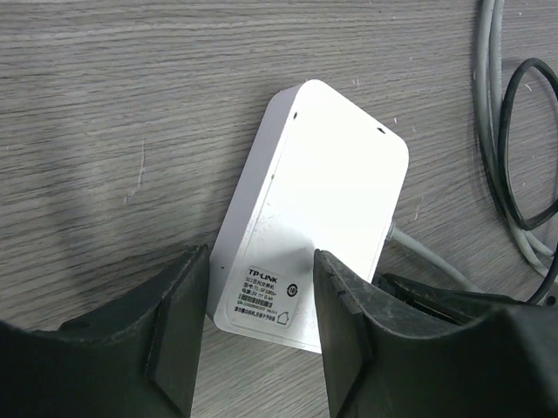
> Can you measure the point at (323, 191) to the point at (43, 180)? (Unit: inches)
That's roughly 3.9 inches.
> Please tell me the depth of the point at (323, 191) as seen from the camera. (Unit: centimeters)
The camera is 15.2 centimeters from the point at (323, 191).
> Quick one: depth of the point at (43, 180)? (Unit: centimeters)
Looks like 12.0 centimeters.
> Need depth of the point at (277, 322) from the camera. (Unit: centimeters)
Roughly 14.6 centimeters from the viewpoint.
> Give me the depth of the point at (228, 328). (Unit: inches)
About 5.4 inches from the camera.
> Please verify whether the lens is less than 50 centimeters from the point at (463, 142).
yes
